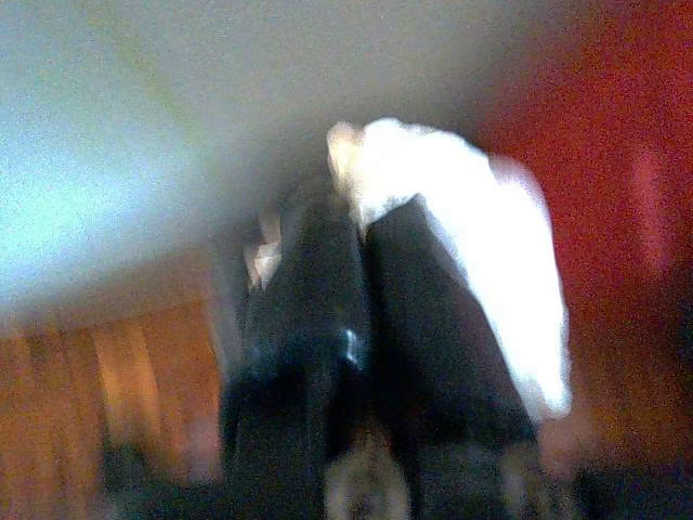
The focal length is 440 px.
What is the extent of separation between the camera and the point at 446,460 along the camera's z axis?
2.41 inches

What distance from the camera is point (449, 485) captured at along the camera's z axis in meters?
0.056

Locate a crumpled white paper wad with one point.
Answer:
(476, 249)

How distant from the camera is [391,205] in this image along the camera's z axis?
77 millimetres

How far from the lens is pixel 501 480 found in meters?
0.058

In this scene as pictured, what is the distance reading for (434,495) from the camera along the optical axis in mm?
54
